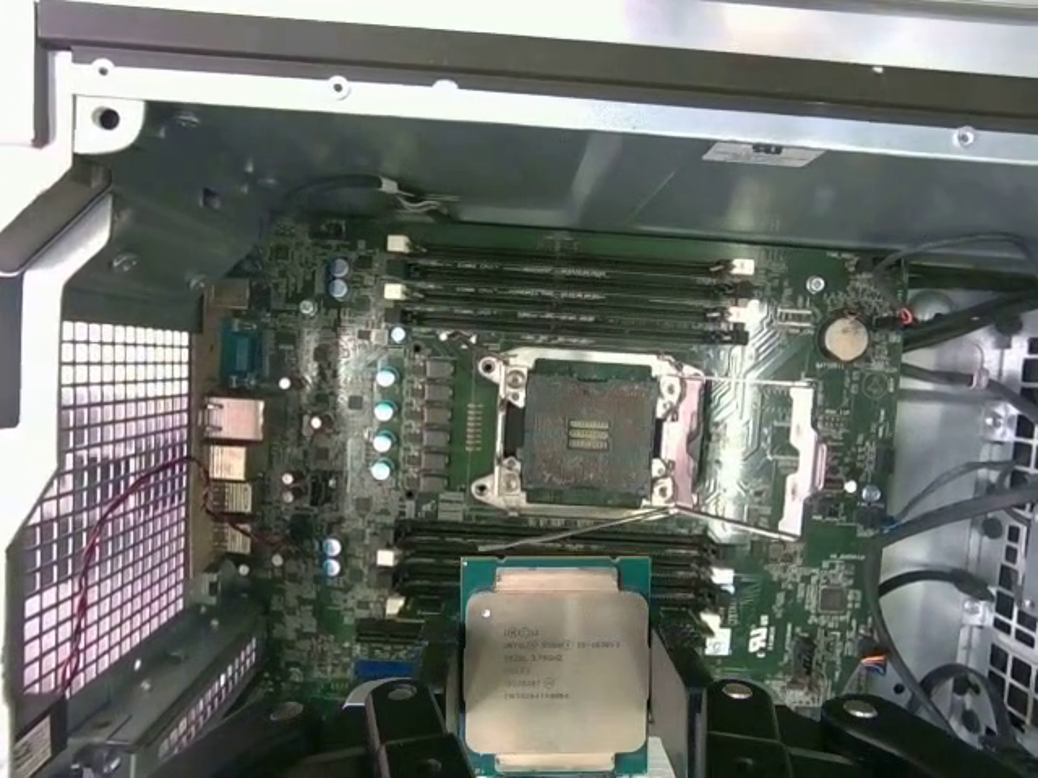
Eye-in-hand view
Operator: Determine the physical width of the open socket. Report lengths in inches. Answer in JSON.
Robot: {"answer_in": 3.6}
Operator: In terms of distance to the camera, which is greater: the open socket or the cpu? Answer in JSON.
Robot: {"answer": "open socket"}
